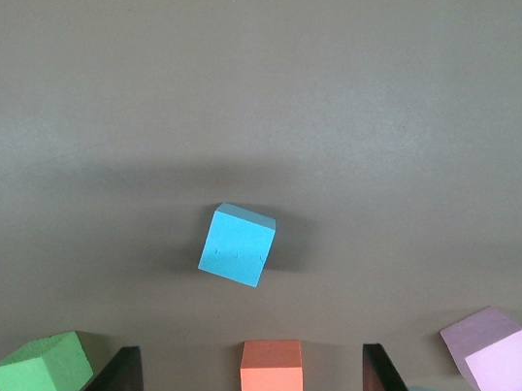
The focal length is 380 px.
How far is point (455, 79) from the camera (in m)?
0.378
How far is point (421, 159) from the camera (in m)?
0.391
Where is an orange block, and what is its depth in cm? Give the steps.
Position in the image: (273, 378)
Opposite edges: (241, 382), (303, 380)
Size in pixels = √((303 − 241)² + (382 − 380)²) = 62 px
Actual size ≈ 6.2 cm
Depth = focal length × actual size / size in pixels = 380 × 6.2 / 62 = 38.0 cm
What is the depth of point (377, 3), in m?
0.369
